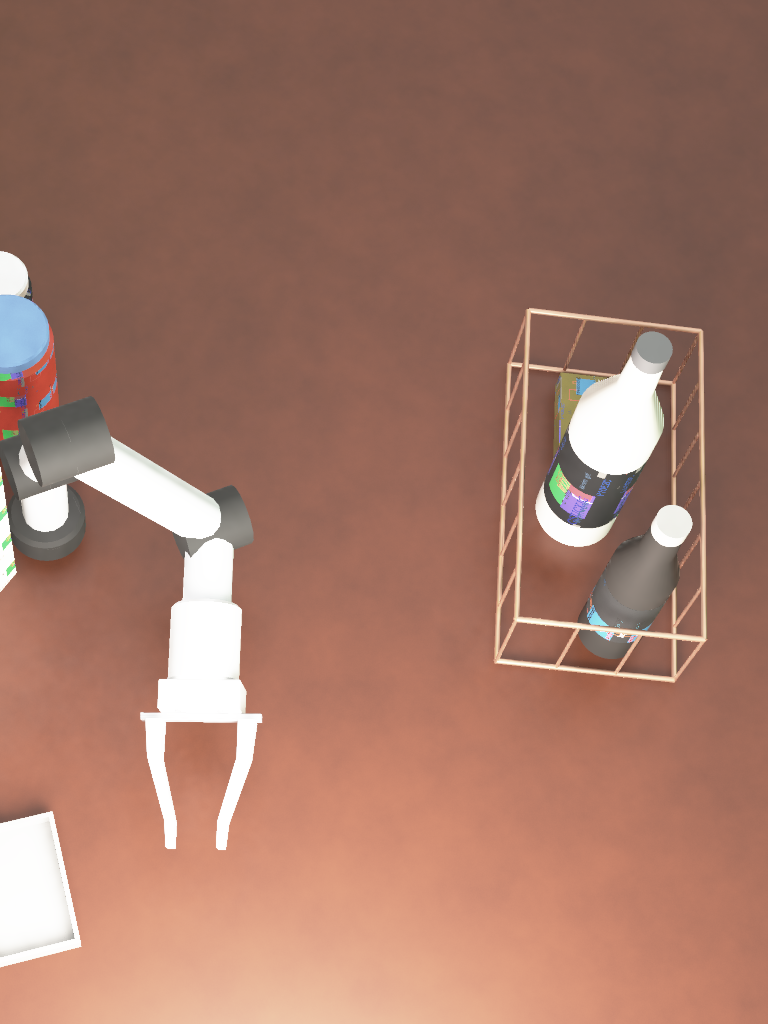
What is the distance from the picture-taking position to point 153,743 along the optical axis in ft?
4.84

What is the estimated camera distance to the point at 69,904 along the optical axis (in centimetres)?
149.7

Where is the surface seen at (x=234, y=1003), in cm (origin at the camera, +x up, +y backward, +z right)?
(-40.3, -149.4, -12.3)

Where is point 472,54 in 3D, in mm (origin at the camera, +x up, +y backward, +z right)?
(492, -1957, 95)

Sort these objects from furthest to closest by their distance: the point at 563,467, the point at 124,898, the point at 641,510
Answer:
the point at 641,510 → the point at 563,467 → the point at 124,898

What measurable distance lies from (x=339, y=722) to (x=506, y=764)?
15.2 centimetres

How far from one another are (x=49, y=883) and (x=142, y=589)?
278 mm

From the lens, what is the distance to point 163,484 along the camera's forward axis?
4.711ft

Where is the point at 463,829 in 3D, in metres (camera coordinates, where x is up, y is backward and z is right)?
(-0.276, -1.581, 0.069)

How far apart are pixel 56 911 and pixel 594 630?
0.51 meters

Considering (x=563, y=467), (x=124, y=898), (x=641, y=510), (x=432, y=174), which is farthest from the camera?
(x=432, y=174)

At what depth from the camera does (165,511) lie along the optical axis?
1452 millimetres

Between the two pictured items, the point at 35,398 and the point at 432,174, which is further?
the point at 432,174

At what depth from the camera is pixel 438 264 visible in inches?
72.21

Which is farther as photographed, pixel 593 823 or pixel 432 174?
pixel 432 174

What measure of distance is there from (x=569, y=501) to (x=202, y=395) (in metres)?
0.37

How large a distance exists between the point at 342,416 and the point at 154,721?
40.1 cm

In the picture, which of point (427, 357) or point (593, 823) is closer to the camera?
point (593, 823)

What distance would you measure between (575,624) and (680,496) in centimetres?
25.0

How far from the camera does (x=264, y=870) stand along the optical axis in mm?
1545

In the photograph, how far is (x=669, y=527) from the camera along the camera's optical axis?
1472 millimetres

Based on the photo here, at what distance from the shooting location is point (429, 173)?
1.88m

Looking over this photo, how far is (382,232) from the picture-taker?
6.046 ft
